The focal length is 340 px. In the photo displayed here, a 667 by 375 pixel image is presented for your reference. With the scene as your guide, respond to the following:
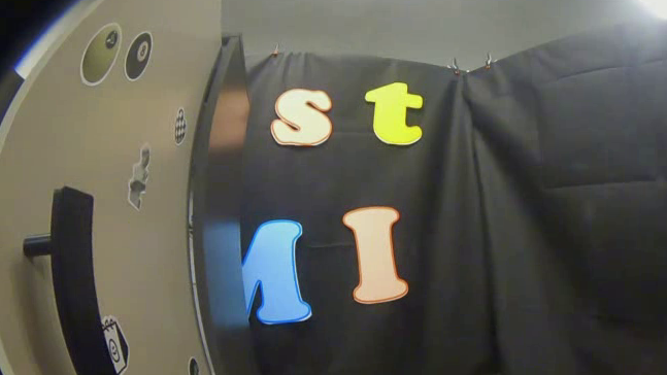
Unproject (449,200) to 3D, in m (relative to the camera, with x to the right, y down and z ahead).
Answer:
(0.347, 0.039, 0.945)

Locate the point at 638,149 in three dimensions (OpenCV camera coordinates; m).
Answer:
(0.680, -0.158, 0.528)

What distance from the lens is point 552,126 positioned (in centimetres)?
77.8

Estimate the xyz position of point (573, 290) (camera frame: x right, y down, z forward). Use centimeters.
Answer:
(58.1, 26.7, 60.7)

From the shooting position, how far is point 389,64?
124.1cm

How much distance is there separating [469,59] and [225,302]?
145.2cm

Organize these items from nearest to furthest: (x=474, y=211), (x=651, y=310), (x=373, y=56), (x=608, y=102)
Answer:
(x=651, y=310) → (x=608, y=102) → (x=474, y=211) → (x=373, y=56)

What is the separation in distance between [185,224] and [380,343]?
64.4 cm

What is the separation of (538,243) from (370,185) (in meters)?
0.509

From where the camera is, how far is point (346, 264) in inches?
33.35

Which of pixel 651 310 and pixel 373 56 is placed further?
pixel 373 56

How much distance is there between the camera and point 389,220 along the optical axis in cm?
91.2

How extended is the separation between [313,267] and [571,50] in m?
1.092

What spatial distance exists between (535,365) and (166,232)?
2.900 ft

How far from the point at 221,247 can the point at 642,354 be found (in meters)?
0.901

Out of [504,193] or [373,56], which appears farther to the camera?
[373,56]

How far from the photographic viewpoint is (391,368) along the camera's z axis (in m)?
0.754

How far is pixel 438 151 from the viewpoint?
3.424ft

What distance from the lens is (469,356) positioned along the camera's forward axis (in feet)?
2.452

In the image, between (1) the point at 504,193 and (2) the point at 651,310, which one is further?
(1) the point at 504,193

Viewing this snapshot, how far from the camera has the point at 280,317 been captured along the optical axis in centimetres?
75.4

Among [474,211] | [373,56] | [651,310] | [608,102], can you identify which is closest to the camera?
[651,310]

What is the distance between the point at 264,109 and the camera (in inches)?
41.51
